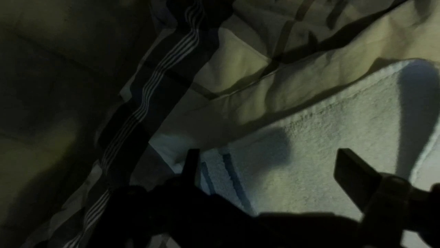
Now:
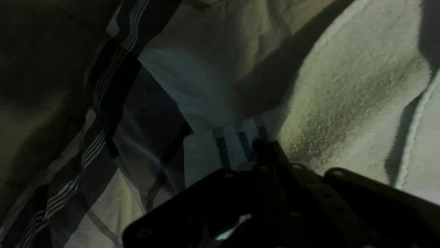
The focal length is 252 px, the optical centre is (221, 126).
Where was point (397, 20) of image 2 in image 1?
[377, 127]
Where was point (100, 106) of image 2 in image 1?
[108, 171]
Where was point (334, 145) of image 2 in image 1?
hidden
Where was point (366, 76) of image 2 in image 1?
hidden
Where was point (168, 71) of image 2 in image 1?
[174, 155]
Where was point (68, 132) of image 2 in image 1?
[71, 176]
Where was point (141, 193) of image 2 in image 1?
out of view
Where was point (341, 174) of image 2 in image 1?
on the gripper
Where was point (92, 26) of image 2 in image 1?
[105, 77]
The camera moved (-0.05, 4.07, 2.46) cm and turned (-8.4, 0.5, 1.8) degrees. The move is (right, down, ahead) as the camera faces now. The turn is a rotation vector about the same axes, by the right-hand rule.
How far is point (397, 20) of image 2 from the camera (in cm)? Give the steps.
Match in image 1: (377, 127)
Lens distortion: small
Without the rotation = (377, 127) rotated by (8.4, -0.5, -1.8) degrees = (375, 85)
Disparity in y = 85 - 20 = 65 px
Pixels from centre = 85 - 126 = -41 px
Depth = (focal length · move down - pixels from centre · move ahead) / disparity = (252 · 4.07 - (-41) · 2.46) / 65 = (1025.64 - (-100.86)) / 65 = 1126.5 / 65 = 17.3 cm
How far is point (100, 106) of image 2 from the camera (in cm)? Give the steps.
Match in image 1: (108, 171)
Lens distortion: small
Without the rotation = (108, 171) rotated by (8.4, -0.5, -1.8) degrees = (108, 137)
Disparity in y = 137 - 106 = 31 px
Pixels from centre = 137 - 126 = 11 px
Depth = (focal length · move down - pixels from centre · move ahead) / disparity = (252 · 4.07 - 11 · 2.46) / 31 = (1025.64 - 27.06) / 31 = 998.58 / 31 = 32.2 cm
